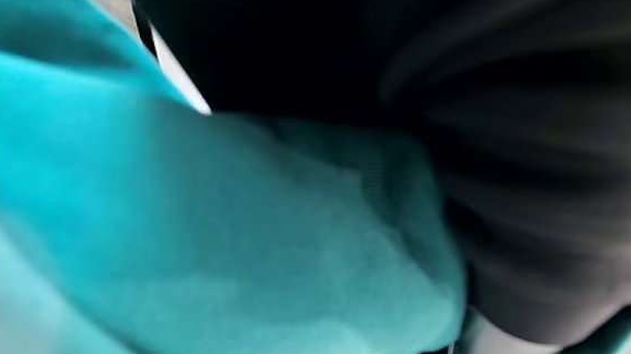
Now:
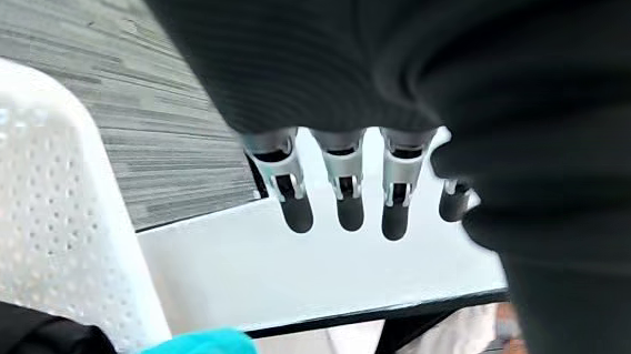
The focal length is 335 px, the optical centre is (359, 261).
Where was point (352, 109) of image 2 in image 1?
moved
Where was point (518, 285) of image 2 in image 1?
on the gripper
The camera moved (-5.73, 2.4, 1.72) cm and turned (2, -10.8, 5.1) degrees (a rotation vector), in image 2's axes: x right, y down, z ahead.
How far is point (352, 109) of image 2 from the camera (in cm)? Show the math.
In image 1: it moved, so can't triangulate
Estimated depth ≈ 8.4 cm
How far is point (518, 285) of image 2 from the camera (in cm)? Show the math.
In image 1: it moves with the camera, so can't triangulate
Estimated depth ≈ 8.1 cm
